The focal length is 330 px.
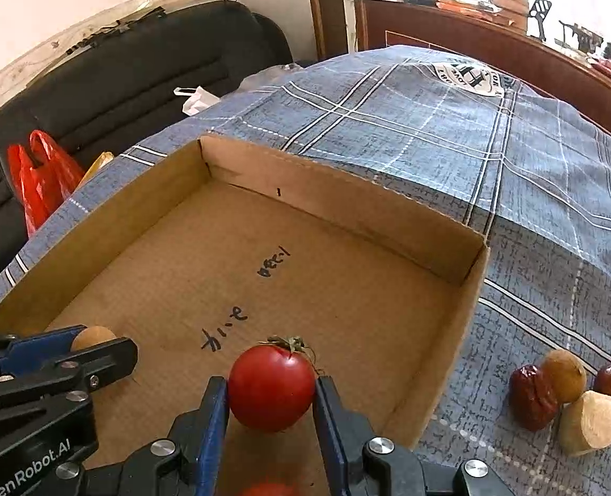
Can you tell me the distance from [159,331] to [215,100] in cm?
81.5

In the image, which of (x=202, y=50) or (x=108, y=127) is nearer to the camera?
(x=108, y=127)

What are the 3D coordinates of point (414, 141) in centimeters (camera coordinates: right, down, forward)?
(9.8, -9.7, 27.0)

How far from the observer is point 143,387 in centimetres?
13.1

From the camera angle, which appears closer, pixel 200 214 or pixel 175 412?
pixel 175 412

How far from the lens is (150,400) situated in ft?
0.41

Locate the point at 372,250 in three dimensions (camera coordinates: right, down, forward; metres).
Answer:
(0.038, 0.001, 0.182)

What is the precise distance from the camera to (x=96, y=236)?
7.06 inches

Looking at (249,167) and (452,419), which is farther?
(249,167)

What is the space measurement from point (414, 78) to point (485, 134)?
0.13 m

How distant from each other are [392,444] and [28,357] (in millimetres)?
150

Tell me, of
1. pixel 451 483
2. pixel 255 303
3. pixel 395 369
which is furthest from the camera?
pixel 255 303

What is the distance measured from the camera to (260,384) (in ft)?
0.33

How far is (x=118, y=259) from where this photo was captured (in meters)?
0.19

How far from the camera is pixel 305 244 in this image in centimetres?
18.7

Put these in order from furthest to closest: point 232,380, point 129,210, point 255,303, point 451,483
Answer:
point 129,210
point 255,303
point 232,380
point 451,483

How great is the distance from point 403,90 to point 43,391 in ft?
1.34

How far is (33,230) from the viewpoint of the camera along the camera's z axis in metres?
0.68

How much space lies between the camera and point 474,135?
10.99 inches

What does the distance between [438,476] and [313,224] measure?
6.10 inches

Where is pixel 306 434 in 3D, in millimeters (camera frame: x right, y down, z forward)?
(2, 75, 117)

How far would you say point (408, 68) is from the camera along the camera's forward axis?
35.7cm
